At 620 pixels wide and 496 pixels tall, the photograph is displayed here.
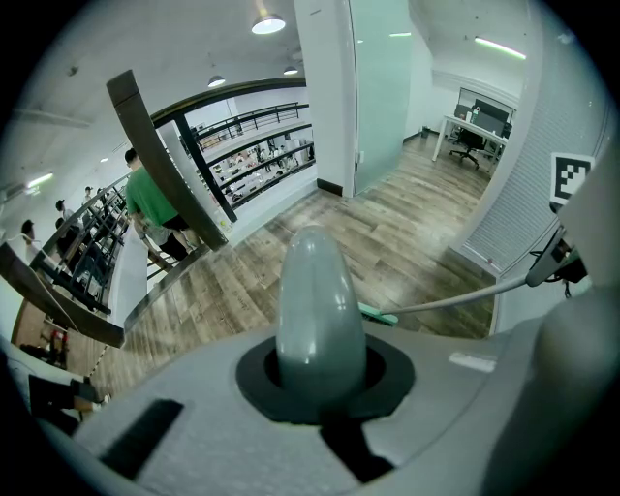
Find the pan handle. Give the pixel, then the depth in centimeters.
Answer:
(321,299), 7.2 centimeters

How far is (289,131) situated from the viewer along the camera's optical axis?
40.87 inches

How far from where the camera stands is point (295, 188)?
4.180ft

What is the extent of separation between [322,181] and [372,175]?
0.49 meters

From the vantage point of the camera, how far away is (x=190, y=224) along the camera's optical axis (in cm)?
79.0

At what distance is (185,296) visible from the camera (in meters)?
0.81

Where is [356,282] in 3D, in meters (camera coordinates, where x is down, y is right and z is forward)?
(0.196, 0.232, 0.768)

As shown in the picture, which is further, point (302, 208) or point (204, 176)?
point (302, 208)

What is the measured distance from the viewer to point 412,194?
121.2cm

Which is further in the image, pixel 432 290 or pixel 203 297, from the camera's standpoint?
pixel 203 297

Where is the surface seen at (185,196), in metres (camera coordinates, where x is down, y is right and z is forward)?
(-0.308, -0.786, 0.688)

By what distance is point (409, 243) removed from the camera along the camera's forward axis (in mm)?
879

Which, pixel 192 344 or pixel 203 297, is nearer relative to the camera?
pixel 192 344

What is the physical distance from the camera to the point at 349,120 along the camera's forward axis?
2.553 feet

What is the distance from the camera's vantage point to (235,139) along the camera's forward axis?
15.866 ft

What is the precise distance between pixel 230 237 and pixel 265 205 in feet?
1.28

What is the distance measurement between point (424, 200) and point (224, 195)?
169.8 cm

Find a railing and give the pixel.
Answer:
(247, 121)

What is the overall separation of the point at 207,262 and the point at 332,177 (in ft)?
4.12
